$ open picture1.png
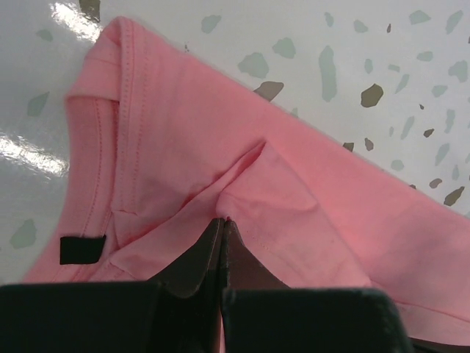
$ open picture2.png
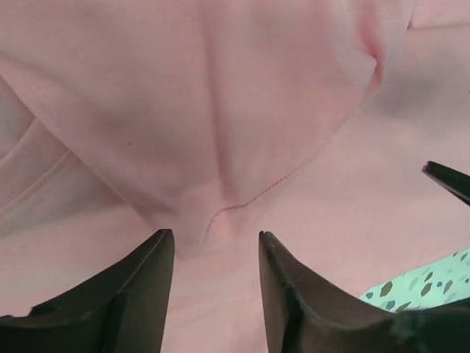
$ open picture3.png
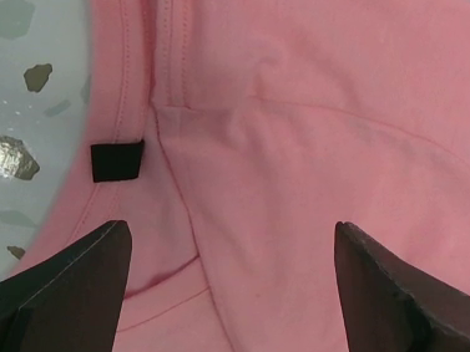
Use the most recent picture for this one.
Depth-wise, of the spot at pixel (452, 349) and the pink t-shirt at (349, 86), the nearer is the spot at pixel (452, 349).
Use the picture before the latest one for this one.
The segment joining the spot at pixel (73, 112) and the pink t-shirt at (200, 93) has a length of 5 centimeters.
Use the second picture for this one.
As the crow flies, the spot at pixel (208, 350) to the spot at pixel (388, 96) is 21 centimeters.
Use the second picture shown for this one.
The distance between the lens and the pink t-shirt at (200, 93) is 15 centimeters.
